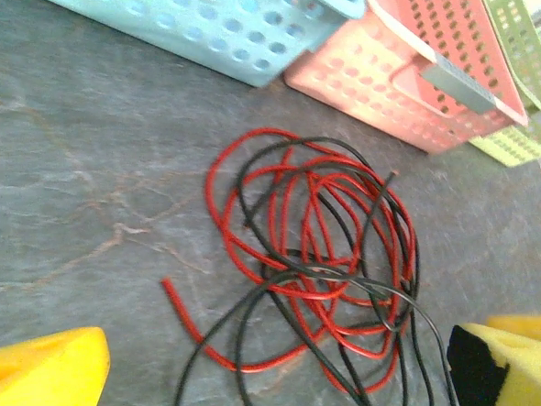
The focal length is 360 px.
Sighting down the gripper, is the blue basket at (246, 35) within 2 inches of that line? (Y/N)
N
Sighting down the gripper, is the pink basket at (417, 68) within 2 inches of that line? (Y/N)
N
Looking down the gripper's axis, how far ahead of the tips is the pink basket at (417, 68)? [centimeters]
About 18.0 centimeters
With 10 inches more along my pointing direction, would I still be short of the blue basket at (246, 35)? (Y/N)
N
